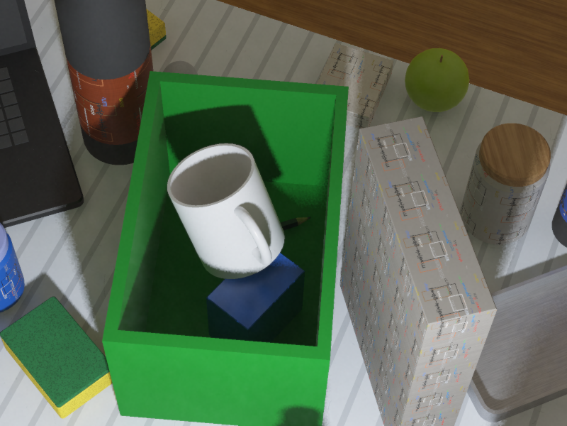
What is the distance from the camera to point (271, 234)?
3.870ft

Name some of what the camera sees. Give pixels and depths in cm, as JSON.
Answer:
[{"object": "box", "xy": [360, 79], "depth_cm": 140.2}]

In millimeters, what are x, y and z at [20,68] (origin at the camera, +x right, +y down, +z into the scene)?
(-306, -168, 1420)

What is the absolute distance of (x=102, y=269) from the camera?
1296 mm

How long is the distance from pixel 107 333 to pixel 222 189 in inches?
8.72

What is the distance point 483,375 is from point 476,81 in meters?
1.133

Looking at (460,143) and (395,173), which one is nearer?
(395,173)

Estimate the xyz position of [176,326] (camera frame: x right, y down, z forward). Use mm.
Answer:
(-110, 117, 1259)

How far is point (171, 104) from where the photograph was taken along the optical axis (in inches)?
49.07

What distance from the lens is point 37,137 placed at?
1369 mm

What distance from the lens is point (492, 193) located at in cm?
123.9

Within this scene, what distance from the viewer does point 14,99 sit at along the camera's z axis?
1395mm

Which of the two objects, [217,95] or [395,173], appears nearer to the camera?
[395,173]

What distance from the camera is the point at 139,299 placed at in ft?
3.927

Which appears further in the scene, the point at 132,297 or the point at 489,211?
the point at 489,211

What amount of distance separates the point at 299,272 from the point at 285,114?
0.545 feet

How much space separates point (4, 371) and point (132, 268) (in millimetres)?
207

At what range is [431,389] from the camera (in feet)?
3.516
